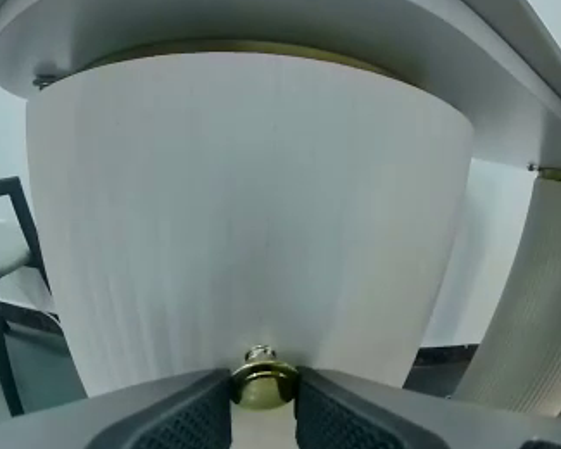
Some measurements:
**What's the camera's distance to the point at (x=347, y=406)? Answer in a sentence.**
Its depth is about 70 mm.

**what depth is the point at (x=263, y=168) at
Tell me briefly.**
About 95 mm from the camera.

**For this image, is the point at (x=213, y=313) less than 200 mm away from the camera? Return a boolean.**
True

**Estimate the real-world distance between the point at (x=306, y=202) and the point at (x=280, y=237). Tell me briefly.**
Somewhere around 17 mm.

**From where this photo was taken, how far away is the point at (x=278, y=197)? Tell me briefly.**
Around 98 mm.

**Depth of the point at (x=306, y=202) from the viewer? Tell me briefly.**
100 mm, roughly.

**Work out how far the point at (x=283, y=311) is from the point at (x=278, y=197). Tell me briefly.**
Around 48 mm.

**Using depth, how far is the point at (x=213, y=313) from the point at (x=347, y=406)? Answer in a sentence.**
I'd say 62 mm.

